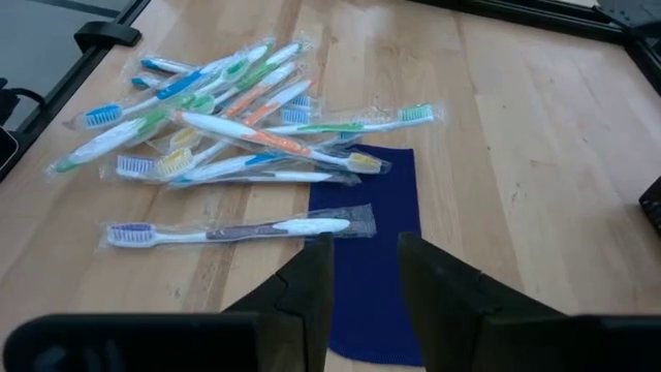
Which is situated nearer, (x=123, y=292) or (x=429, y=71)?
(x=123, y=292)

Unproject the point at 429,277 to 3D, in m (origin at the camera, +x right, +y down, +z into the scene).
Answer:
(0.023, 0.021, 0.079)

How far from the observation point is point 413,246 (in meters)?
0.09

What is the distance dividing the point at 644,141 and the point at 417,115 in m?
0.33

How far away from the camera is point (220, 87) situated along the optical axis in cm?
31.4

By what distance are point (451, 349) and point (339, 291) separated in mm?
182

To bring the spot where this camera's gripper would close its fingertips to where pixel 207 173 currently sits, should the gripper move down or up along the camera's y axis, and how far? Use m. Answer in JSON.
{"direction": "up", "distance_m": 0.030}

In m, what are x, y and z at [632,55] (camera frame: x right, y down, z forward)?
(0.490, -0.215, 0.540)

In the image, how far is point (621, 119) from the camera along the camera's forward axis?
43.4cm

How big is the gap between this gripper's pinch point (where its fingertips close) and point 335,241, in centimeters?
16.0

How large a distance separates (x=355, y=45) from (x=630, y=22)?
0.49 metres

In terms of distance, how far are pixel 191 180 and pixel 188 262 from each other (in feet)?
0.21

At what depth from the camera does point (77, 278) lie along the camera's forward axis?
0.727 feet

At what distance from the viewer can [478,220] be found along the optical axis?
304 millimetres

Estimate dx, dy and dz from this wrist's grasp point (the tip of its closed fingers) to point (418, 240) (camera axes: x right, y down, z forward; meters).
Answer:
(0.015, -0.003, -0.012)

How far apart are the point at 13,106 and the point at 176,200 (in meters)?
0.15

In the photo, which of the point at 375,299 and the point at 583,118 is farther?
the point at 583,118

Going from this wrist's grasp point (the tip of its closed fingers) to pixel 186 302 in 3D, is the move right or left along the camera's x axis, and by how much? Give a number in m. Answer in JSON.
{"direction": "left", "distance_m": 0.109}

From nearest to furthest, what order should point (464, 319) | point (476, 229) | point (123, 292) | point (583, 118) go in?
point (464, 319) < point (123, 292) < point (476, 229) < point (583, 118)

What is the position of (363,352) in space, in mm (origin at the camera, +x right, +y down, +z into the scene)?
(21, 111, 223)

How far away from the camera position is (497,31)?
20.43 inches

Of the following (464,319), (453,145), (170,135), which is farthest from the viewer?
(453,145)

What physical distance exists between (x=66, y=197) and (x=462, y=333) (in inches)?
11.64

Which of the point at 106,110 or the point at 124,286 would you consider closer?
the point at 124,286

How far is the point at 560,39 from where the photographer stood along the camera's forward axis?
0.54 m

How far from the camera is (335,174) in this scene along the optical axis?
29.8cm

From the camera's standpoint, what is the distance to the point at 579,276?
0.29 meters
